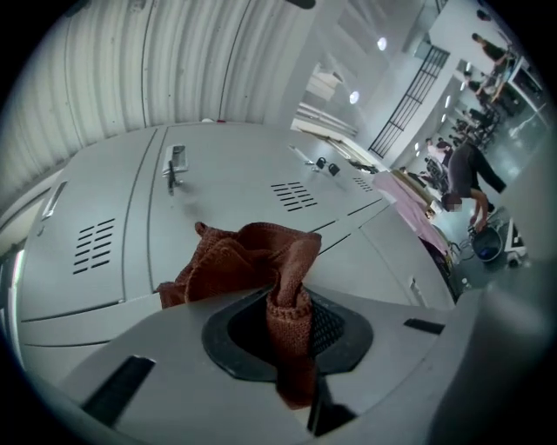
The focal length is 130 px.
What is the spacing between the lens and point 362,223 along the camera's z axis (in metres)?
0.234

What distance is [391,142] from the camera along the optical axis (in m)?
3.309

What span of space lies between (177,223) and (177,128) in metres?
0.344

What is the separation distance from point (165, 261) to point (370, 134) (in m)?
5.802

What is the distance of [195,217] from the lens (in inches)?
5.50

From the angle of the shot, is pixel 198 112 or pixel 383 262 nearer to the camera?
pixel 383 262

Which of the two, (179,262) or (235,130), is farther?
(235,130)

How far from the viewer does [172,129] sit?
259 millimetres

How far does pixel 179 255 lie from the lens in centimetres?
11.0

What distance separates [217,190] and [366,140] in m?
5.658

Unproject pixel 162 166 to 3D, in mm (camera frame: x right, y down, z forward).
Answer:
(-201, -94, 171)

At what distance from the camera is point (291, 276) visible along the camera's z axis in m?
0.086

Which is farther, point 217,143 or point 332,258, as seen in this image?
point 217,143

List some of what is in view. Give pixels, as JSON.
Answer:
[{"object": "cloth", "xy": [249, 260]}]

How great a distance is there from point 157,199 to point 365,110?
19.531 ft

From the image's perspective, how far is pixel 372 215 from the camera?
27.0 centimetres

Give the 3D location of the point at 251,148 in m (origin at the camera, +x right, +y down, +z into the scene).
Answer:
(-0.068, -0.173, 0.283)

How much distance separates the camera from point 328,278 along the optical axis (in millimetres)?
144
